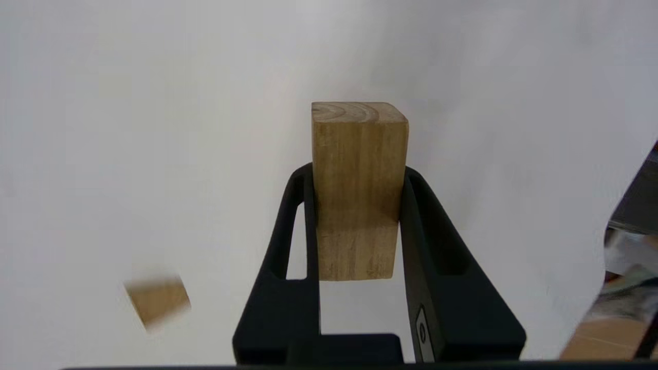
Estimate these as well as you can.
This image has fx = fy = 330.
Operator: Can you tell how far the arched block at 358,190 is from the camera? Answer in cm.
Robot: 11.1 cm, roughly.
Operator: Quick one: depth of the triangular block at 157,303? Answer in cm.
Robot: Roughly 26.8 cm.
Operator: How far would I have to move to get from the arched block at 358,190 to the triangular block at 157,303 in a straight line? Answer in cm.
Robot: Around 23.7 cm.
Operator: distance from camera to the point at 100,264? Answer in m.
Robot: Roughly 0.256 m from the viewpoint.
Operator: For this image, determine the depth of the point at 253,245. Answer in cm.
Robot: Roughly 24.5 cm from the viewpoint.
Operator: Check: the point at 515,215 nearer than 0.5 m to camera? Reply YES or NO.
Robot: YES
